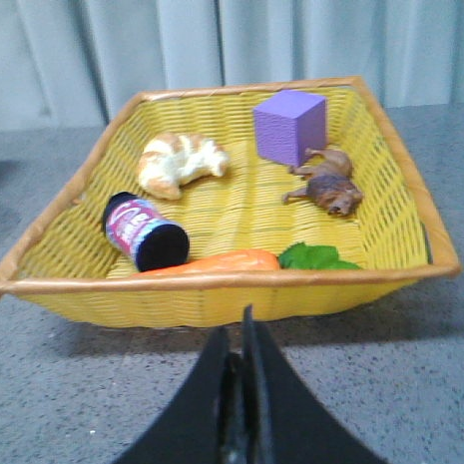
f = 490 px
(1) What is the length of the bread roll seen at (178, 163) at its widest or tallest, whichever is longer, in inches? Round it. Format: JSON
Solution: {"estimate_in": 4}
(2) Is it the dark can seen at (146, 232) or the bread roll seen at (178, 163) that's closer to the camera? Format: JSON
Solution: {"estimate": "dark can"}
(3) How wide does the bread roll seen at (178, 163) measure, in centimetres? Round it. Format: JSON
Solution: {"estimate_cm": 6}
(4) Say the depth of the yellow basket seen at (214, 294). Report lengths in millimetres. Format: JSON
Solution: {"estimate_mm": 298}
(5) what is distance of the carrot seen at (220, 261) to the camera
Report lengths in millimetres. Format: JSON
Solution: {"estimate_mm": 342}
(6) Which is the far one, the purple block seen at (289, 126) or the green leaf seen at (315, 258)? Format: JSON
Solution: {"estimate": "purple block"}
